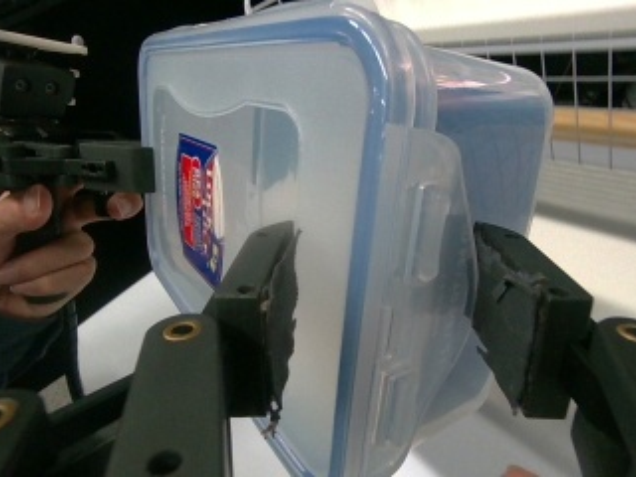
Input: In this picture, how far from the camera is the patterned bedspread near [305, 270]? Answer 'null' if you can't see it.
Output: null
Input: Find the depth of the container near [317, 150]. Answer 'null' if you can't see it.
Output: About 0.094 m.
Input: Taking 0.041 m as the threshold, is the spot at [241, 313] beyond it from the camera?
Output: Yep.
